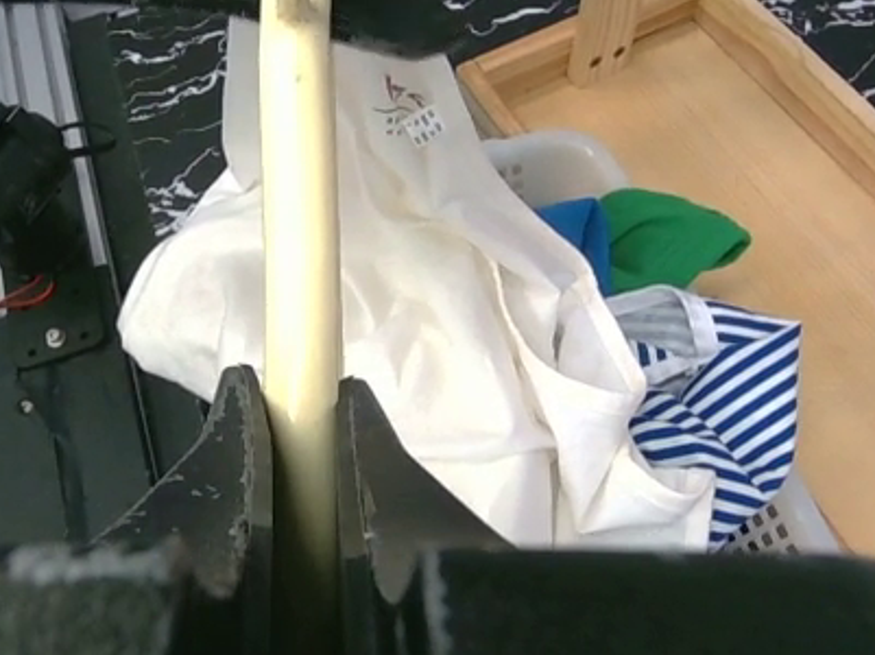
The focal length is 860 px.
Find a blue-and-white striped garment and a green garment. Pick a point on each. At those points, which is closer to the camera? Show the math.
Blue-and-white striped garment: at (718, 411), depth ≈ 42.2 cm
Green garment: at (670, 239), depth ≈ 48.8 cm
Comparison: 42.2 < 48.8
Closer to the camera: blue-and-white striped garment
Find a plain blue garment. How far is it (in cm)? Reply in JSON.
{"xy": [579, 217], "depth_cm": 50.8}
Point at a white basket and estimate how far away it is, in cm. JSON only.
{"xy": [548, 167], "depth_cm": 55.4}
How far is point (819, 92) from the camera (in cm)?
62.2
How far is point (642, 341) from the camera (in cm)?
46.3
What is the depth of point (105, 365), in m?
0.620
